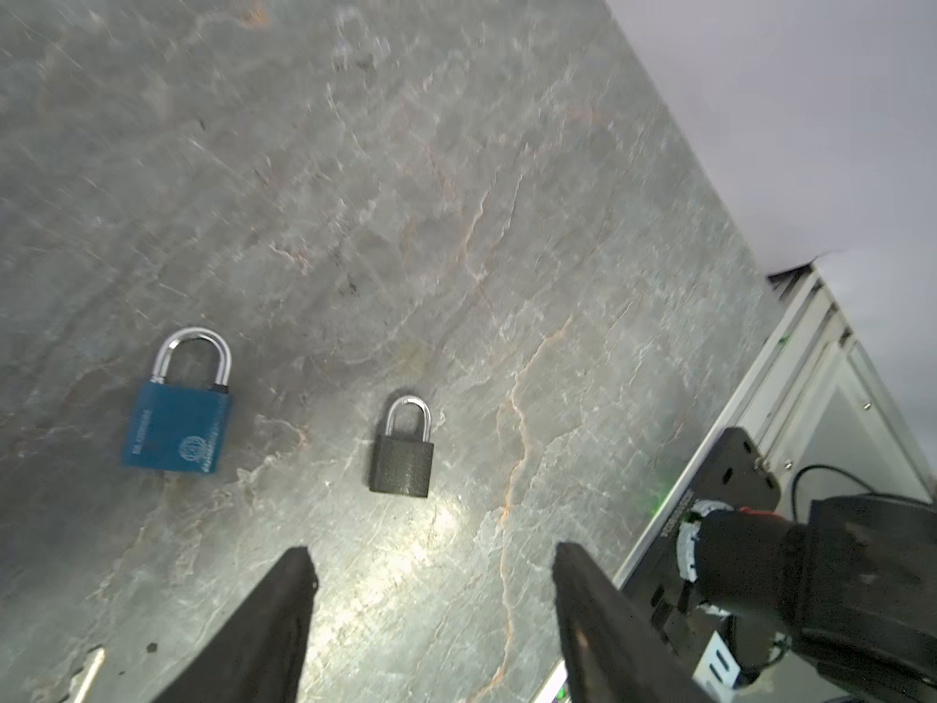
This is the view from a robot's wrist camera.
1. In this image, is the dark padlock seen at (x=402, y=457) narrower than 2.7 in? Format: JSON
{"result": true}
2. Identify the one closer to the camera: the blue padlock seen at (x=180, y=418) or the dark padlock seen at (x=402, y=457). Format: JSON
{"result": "blue padlock"}
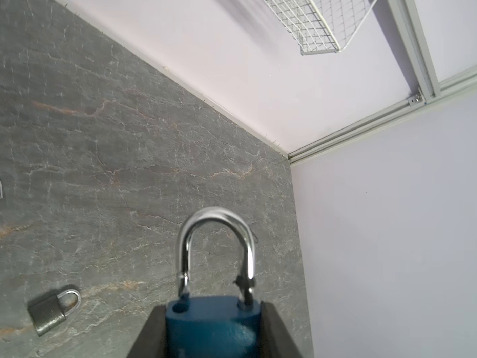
3. In this image, is the grey padlock seen at (x=47, y=313) narrower than 2 in? Format: JSON
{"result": true}
4. Identify the one closer to the camera: the silver shackle seen at (x=219, y=214) or the grey padlock seen at (x=47, y=313). Format: JSON
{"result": "silver shackle"}
